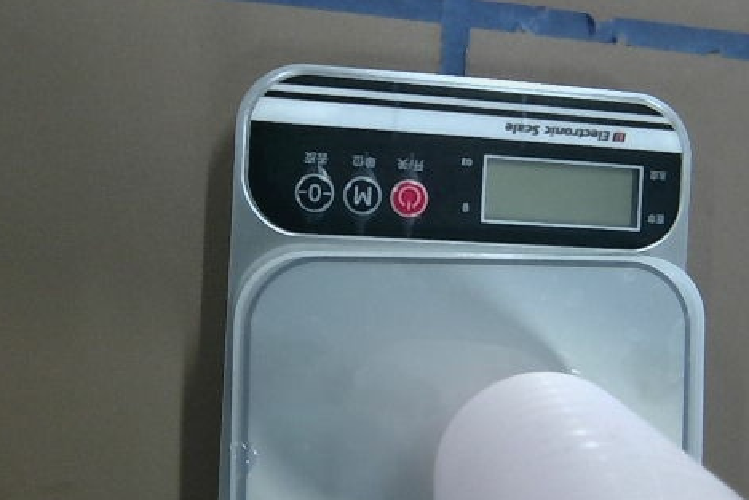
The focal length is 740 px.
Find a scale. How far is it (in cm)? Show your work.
Location: (446, 235)
Opposite edges: (229, 334), (701, 356)
Size in the image = sqrt((701 - 229)^2 + (356 - 334)^2) = 473 px
Physical size ≈ 14.6 cm
Distance from the camera = focal length * physical size / size in the image = 740 * 14.6 / 473 = 22.8 cm
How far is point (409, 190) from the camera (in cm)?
22.9
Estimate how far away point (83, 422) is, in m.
0.231
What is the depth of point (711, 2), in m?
0.270
